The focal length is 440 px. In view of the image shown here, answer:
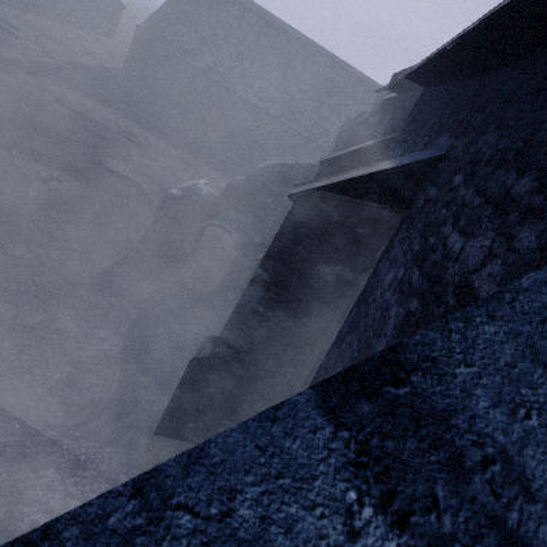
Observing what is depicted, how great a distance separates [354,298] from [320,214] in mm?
986

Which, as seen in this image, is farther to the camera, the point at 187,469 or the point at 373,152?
the point at 373,152

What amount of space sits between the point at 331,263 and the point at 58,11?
43.2 meters

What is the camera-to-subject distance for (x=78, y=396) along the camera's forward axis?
7293 mm

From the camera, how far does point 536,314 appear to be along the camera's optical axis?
68cm

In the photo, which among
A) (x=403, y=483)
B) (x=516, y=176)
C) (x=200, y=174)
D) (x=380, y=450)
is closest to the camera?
(x=403, y=483)

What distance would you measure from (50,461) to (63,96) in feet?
64.5

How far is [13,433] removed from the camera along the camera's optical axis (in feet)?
20.4

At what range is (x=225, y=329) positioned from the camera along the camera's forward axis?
5.56m

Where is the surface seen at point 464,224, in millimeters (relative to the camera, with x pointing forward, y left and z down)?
(2971, -1317, -333)

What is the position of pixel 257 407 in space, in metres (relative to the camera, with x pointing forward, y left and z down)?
(5.91, 0.21, 1.85)

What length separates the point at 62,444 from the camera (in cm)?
642

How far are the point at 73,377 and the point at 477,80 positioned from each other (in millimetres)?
7371

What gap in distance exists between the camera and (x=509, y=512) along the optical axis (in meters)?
0.49

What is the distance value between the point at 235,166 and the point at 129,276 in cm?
1727

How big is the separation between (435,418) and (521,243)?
74.2 inches

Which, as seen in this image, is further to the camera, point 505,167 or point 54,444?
point 54,444

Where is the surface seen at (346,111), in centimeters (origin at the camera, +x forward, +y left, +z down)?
(3668, -607, -1309)

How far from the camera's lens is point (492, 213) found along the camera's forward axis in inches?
104

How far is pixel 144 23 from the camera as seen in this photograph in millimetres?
34257

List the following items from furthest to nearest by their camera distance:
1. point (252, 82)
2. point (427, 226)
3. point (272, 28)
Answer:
point (272, 28) > point (252, 82) > point (427, 226)

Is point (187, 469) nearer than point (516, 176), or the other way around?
point (187, 469)

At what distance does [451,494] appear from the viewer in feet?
1.69
